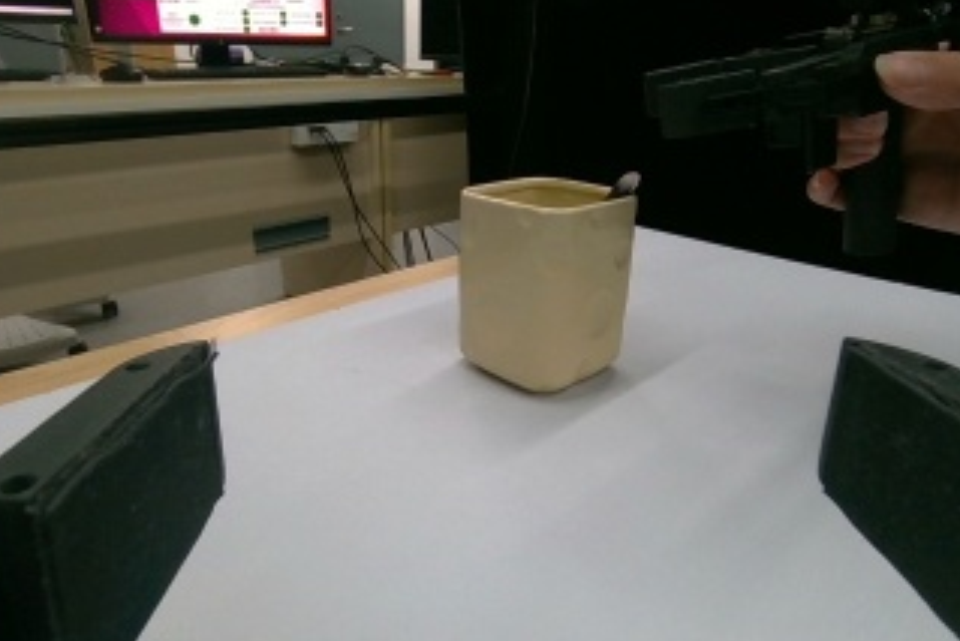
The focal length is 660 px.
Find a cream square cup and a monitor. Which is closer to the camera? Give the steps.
Cream square cup: pixel (549, 233), depth ≈ 33.4 cm
Monitor: pixel (215, 7), depth ≈ 163.3 cm
Depths: 33.4 < 163.3
Closer: cream square cup
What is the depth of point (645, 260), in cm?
62.7
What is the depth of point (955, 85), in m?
0.262
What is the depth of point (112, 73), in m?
1.352
